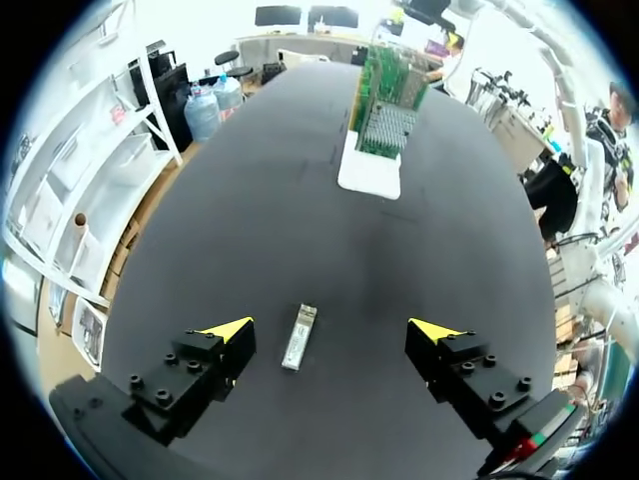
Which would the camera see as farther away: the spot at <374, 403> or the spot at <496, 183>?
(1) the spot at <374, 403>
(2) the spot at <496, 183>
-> 2
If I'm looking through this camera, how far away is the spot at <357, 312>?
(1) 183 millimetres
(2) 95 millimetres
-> 1
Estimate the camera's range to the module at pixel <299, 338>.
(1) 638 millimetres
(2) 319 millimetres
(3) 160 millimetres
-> 3
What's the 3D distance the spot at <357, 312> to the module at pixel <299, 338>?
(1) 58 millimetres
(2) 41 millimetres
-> 1
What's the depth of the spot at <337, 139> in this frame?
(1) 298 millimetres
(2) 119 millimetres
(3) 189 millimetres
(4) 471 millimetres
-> 1
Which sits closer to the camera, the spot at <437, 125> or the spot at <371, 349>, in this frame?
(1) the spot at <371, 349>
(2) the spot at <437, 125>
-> 1
